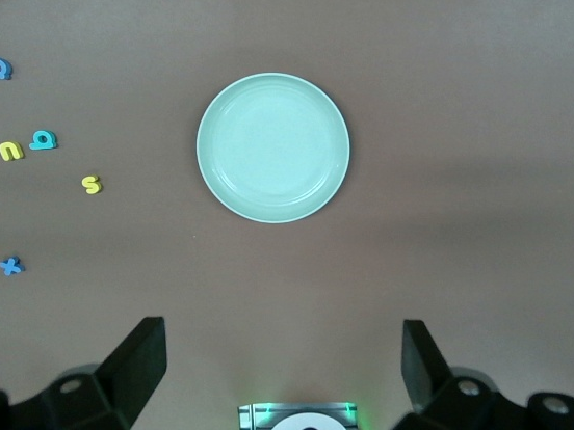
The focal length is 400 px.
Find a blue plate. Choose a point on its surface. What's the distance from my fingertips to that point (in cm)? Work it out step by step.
Where the fingertips would meet: pixel (288, 328), depth ≈ 16.4 cm
Blue plate: pixel (274, 136), depth ≈ 53.8 cm
Forward = object depth − fingertip depth = 53.8 − 16.4 = 37.4 cm
Right of the fingertips ≈ -4.3 cm
Down from the fingertips ≈ -12.1 cm
Distance = √(forward² + right² + down²) = √(37.4² + (-4.3)² + (-12.1)²) = 39.5 cm
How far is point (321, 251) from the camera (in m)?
0.59
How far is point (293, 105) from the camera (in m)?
0.53
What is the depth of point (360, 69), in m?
0.52
